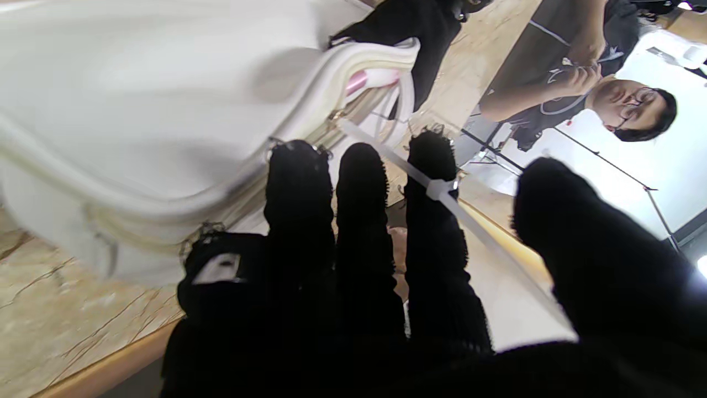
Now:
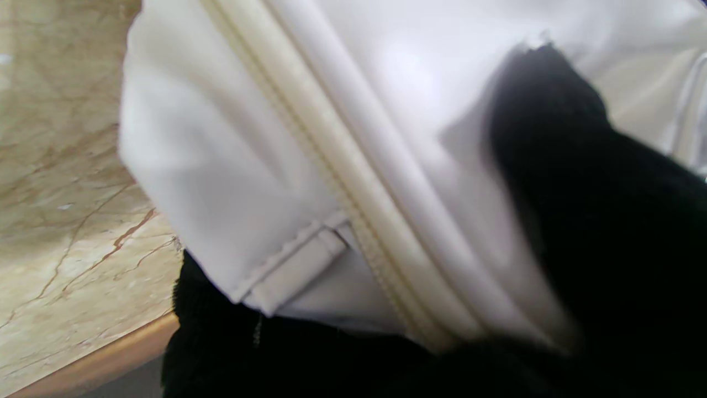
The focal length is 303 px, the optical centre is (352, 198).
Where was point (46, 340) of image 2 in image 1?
out of view
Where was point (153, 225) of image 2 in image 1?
[28, 251]
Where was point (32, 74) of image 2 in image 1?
out of view
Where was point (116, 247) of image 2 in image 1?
out of view
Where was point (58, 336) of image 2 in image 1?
out of view
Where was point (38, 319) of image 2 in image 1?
out of view
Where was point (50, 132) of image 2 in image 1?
out of view
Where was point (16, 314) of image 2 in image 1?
out of view
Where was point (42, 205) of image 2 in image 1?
out of view
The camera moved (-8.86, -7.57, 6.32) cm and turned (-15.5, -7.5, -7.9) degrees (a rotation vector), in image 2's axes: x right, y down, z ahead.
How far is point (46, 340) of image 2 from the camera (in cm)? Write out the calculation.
Match in image 1: out of view, so can't triangulate
Depth: about 23.1 cm
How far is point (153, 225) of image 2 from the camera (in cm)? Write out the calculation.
Match in image 1: (28, 251)
Lens distortion: too large to triangulate
Depth: about 19.4 cm
